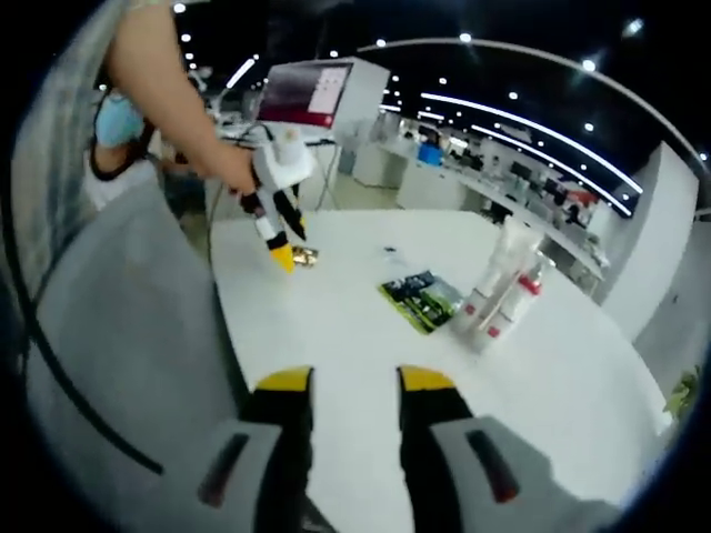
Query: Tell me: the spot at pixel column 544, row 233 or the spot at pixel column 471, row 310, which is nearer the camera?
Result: The spot at pixel column 471, row 310
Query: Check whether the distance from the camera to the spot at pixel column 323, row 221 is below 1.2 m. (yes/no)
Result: Yes
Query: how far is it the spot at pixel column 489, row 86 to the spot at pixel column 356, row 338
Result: 5.08 m
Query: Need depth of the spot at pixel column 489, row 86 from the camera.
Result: 2.90 m
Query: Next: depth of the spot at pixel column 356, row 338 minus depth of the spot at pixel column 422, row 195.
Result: -2.60 m
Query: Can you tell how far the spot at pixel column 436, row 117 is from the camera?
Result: 4.98 m
